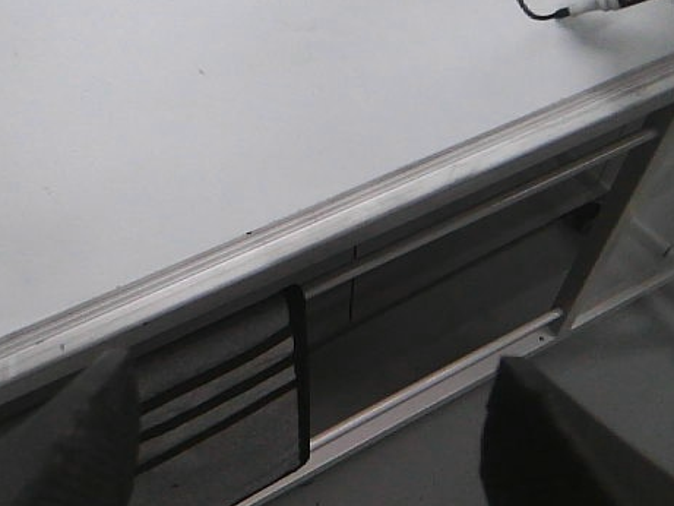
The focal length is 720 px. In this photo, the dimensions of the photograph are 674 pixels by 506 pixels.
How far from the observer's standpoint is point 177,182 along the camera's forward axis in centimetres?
30.0

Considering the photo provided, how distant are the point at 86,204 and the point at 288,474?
1.450 feet

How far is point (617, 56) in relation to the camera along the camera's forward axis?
0.38m

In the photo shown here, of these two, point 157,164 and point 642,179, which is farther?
point 642,179

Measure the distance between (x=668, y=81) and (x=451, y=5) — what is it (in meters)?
0.14

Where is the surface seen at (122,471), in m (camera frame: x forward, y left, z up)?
(0.106, 0.031, -0.031)

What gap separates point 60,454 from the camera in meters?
0.08

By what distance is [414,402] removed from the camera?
0.72 meters

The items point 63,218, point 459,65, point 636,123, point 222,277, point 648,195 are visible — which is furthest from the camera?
point 648,195

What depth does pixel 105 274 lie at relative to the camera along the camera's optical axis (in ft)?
0.98

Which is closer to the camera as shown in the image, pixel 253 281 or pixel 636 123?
pixel 253 281

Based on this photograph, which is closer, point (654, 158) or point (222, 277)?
point (222, 277)

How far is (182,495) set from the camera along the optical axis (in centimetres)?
56.2

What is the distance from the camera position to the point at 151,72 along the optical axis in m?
0.28

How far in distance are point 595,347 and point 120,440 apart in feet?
4.07

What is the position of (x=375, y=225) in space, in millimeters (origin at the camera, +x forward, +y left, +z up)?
(352, -19, 13)

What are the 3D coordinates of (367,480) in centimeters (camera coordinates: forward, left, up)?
(109.7, -4.4, -33.3)

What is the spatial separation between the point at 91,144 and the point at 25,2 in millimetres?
57

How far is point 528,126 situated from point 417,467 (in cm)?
83.5

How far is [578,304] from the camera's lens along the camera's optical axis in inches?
28.80

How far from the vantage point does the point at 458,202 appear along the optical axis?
0.47 metres

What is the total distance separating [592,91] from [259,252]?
0.651 ft

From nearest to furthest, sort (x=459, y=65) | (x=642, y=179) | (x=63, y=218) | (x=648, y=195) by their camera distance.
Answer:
(x=63, y=218) < (x=459, y=65) < (x=642, y=179) < (x=648, y=195)
